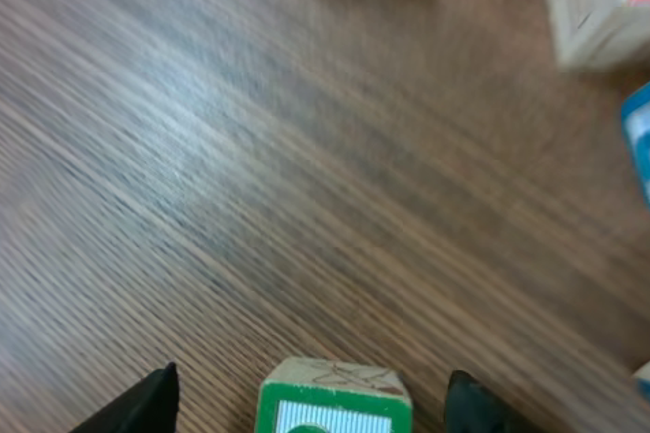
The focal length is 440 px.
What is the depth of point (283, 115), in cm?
12.8
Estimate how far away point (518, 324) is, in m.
0.114
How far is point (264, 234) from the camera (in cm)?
12.4
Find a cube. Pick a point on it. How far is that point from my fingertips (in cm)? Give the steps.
Where the fingertips would meet: at (310, 392), depth ≈ 9.5 cm
Cube: at (335, 406), depth ≈ 8.7 cm
Ahead = object depth − fingertip depth = 8.7 − 9.5 = -0.8 cm
Right of the fingertips ≈ 0.5 cm
Down from the fingertips ≈ 0.0 cm
Distance = √(ahead² + right² + down²) = √((-0.8)² + 0.5² + 0.0²) = 0.9 cm
